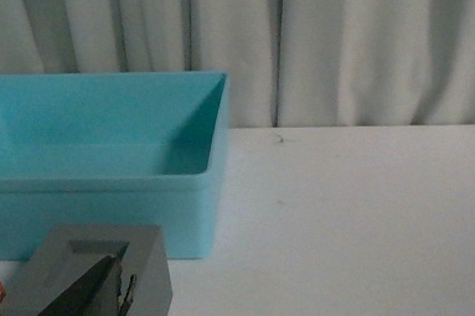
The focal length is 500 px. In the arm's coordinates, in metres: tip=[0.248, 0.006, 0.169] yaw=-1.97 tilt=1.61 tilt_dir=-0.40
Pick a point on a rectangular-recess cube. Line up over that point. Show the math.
Rectangular-recess cube: at (148, 299)
Spot straight below the gripper: below the picture
Error right in the picture ≈ -0.095 m
Error up in the picture ≈ 0.191 m
Picture right, in the arm's axes = (cos(yaw), sin(yaw)) = (cos(-1.97), sin(-1.97)) = (-0.389, -0.921)
Picture up, in the arm's axes = (-sin(yaw), cos(yaw)) = (0.921, -0.389)
Move = error right × picture right + error up × picture up = -0.095 × (-0.389, -0.921) + 0.191 × (0.921, -0.389) = (0.213, 0.013) m
Target = tip + move = (0.248, 0.006) + (0.213, 0.013) = (0.461, 0.019) m
Length of the move = √(0.213² + 0.013²) = 0.213 m
Lined up to begin with (within 0.02 m)? 0.213 ≥ 0.02, so no
